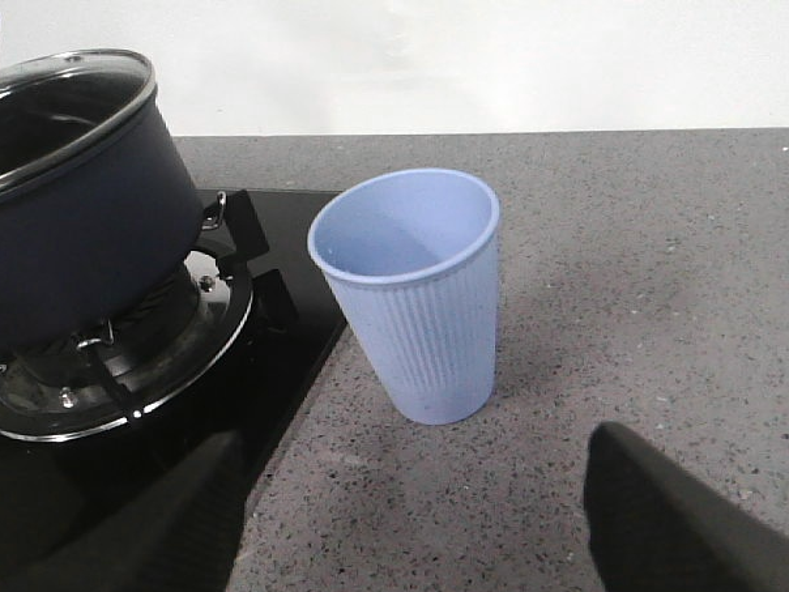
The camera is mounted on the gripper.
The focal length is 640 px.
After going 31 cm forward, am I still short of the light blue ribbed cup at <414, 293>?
No
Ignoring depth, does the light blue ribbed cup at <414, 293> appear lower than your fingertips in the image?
No
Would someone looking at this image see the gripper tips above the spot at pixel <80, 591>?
Yes
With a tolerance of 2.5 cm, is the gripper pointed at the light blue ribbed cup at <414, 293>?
Yes
